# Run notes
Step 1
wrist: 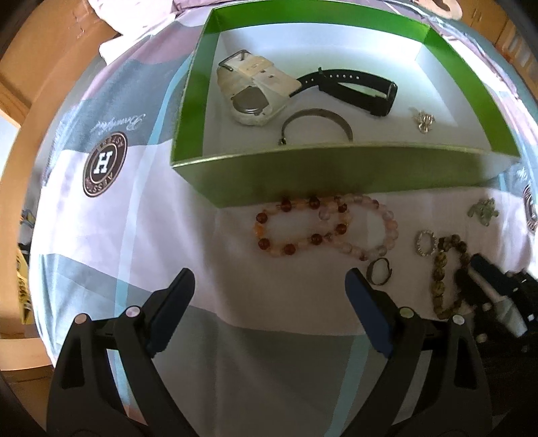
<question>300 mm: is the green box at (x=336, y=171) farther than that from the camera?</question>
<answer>no</answer>
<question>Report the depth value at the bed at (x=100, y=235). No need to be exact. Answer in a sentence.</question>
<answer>It's roughly 153 mm from the lens.</answer>
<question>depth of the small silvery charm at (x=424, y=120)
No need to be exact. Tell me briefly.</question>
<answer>148 mm, roughly.</answer>
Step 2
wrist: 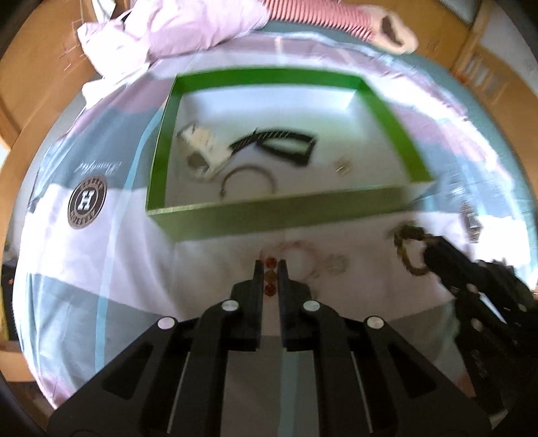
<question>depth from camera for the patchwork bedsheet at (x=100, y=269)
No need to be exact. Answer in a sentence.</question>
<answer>It's about 167 mm away.</answer>
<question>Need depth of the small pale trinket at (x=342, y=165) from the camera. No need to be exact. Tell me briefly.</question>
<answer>About 246 mm.</answer>
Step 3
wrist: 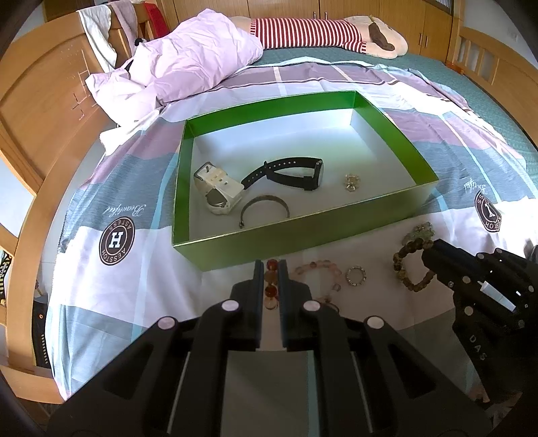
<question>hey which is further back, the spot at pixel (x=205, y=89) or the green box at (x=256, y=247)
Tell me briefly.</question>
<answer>Looks like the spot at pixel (x=205, y=89).</answer>
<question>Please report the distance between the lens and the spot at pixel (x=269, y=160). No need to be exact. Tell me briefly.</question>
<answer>293 mm from the camera.</answer>
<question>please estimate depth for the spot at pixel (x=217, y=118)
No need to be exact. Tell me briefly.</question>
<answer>About 272 mm from the camera.</answer>
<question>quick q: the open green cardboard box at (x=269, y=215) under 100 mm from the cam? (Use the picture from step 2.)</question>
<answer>no</answer>
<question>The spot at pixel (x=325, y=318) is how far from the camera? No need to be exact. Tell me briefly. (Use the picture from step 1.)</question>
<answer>Close to 124 mm.</answer>
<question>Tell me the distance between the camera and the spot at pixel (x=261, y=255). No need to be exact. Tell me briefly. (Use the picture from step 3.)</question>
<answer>About 204 mm.</answer>
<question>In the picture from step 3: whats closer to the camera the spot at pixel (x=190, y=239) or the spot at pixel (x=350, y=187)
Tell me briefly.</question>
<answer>The spot at pixel (x=190, y=239), I think.</answer>
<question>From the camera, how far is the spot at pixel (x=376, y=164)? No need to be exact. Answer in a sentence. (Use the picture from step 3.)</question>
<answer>That's 272 mm.</answer>
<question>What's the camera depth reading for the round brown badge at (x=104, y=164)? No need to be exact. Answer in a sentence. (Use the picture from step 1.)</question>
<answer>The camera is 172 mm from the round brown badge at (x=104, y=164).</answer>
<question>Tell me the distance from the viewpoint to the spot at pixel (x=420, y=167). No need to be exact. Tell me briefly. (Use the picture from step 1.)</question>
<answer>About 95 mm from the camera.</answer>
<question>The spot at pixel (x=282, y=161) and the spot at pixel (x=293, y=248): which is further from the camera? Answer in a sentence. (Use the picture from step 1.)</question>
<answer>That's the spot at pixel (x=293, y=248).</answer>
